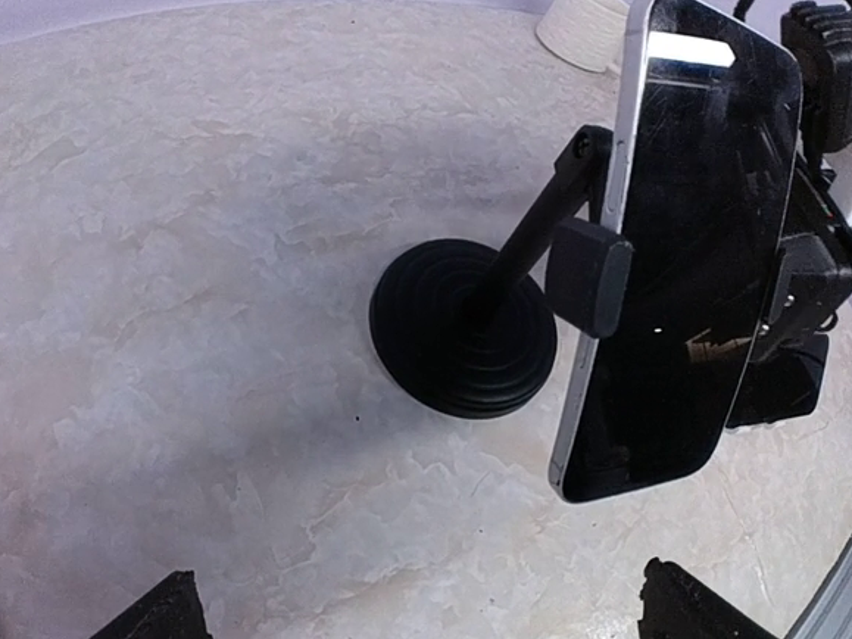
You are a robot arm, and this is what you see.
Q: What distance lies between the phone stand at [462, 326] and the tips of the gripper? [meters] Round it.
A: 0.21m.
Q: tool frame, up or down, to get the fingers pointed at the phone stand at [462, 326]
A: Down.
